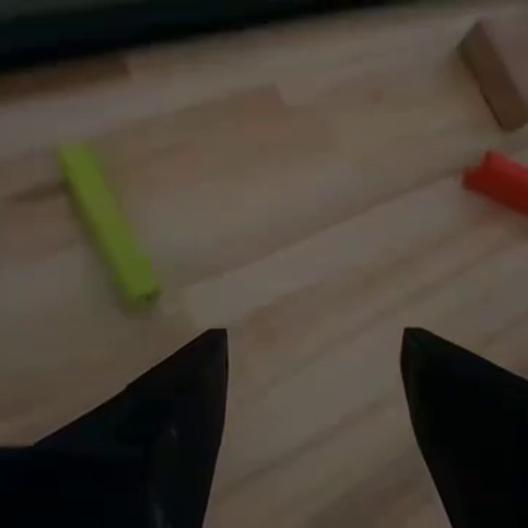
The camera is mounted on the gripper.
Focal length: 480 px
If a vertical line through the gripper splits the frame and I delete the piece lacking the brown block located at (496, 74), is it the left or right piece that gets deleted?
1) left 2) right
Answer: 1
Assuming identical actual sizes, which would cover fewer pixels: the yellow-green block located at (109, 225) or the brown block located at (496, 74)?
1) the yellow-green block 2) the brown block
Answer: 2
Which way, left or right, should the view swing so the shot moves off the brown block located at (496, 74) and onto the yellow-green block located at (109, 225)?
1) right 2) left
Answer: 2
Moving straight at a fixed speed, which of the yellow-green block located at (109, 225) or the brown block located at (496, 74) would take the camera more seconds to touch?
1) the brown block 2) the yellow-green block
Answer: 1
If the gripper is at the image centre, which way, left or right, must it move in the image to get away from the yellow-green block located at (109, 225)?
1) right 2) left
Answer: 1
